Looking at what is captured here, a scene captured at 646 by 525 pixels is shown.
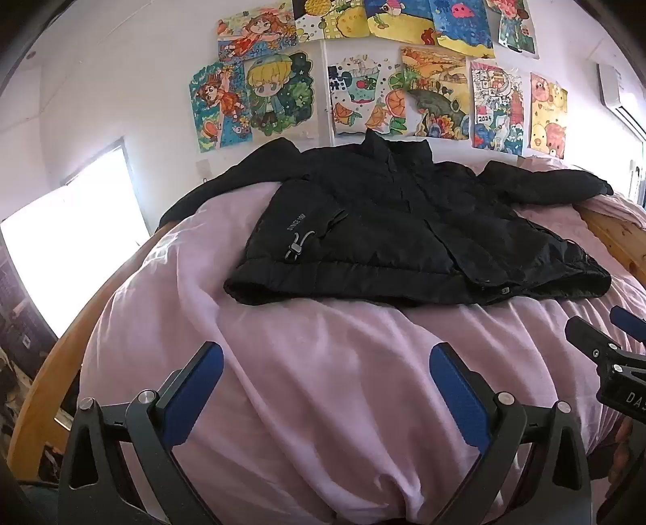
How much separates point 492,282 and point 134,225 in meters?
1.626

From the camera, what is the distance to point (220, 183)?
515 mm

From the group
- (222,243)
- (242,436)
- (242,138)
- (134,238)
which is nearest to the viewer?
(242,436)

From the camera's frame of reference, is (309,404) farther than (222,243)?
No

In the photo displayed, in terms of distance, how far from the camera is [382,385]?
14.8 cm

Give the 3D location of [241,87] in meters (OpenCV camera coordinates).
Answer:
(-0.316, -0.704, 0.708)

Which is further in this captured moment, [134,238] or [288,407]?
[134,238]

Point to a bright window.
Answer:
(76, 238)

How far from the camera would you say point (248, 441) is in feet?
0.426

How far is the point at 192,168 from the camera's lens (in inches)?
36.48

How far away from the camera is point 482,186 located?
1.737 feet

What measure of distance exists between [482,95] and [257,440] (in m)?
1.132

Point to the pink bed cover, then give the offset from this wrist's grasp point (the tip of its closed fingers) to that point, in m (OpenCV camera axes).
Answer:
[306,387], offset (-0.011, 0.041, 0.018)

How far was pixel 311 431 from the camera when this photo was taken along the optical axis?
0.130 meters

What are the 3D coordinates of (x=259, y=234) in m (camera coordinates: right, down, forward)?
(-0.074, -0.042, 0.273)

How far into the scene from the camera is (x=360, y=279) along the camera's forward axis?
0.691 ft

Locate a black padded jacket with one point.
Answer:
[403, 225]

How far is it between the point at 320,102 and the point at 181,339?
34.50 inches

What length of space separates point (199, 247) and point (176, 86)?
99.5 cm

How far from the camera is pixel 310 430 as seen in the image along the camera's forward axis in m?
0.130
